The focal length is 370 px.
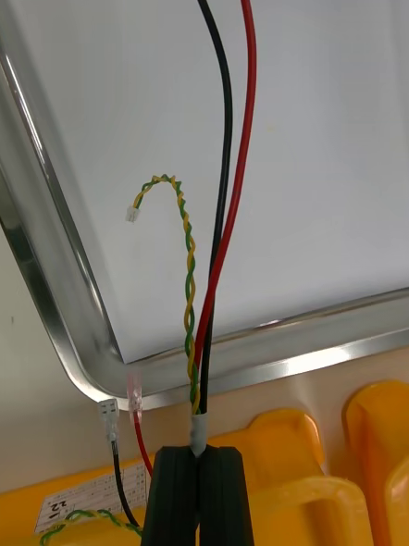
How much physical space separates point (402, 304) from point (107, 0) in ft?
0.733

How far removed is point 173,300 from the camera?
0.721 feet

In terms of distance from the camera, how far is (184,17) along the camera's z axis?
178 millimetres

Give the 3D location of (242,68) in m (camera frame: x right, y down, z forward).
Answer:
(0.019, -0.103, 0.185)

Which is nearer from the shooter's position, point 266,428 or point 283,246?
point 283,246

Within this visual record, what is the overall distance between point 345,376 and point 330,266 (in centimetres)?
8.0

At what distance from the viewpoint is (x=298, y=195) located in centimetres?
20.4

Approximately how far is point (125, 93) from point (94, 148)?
3.2 cm

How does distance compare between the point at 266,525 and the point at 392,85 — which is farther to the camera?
the point at 266,525

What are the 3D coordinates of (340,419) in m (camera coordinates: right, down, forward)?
(0.096, 0.103, 0.254)

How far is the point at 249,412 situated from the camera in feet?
0.815

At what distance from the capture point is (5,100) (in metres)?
0.179

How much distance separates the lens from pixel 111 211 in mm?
203

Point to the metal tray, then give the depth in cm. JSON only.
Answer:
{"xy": [73, 354], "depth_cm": 19.8}

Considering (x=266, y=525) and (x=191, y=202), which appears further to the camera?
(x=266, y=525)

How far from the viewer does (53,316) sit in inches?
7.49

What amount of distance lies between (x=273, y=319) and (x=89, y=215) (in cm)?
12.5

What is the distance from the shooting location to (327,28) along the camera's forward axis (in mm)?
181

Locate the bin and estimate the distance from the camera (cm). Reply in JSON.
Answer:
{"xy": [291, 475], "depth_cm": 18.9}
